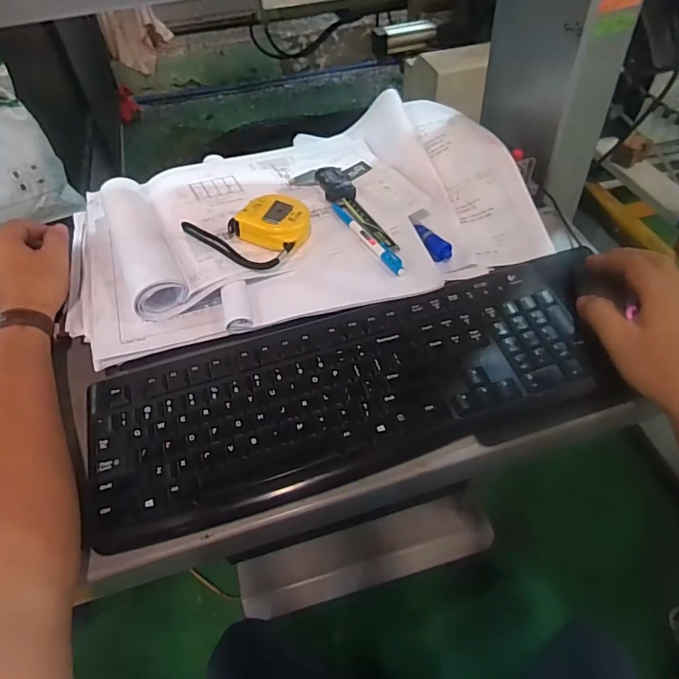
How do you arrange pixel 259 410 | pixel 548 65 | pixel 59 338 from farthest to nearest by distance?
pixel 548 65
pixel 59 338
pixel 259 410

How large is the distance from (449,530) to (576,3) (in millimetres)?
1133

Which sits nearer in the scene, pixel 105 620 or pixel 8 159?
pixel 8 159

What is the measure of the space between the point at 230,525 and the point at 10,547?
143mm

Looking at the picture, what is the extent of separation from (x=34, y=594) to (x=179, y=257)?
0.30 metres

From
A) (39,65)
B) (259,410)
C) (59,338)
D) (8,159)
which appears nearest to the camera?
(259,410)

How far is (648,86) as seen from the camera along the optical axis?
5.913 ft

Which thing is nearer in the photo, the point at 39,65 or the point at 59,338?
the point at 59,338

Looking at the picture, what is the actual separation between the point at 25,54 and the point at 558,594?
7.648ft

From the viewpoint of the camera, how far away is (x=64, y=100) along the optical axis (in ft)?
6.25

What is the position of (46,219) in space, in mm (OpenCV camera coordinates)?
(-434, -178, 700)

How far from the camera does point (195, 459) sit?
0.38m

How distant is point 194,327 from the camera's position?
451 mm

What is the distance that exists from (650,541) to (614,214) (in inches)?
33.02

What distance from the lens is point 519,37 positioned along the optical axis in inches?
22.55

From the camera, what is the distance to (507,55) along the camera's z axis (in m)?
0.60

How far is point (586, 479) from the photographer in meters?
1.16

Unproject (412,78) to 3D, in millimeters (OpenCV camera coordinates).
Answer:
(251, -896, 1626)

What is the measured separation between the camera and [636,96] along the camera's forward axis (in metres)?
1.83

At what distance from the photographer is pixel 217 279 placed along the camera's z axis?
0.46 metres

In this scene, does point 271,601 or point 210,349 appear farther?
point 271,601

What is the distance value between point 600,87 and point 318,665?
136.7 centimetres

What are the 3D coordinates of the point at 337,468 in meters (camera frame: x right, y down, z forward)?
(-0.001, 0.102, 0.375)
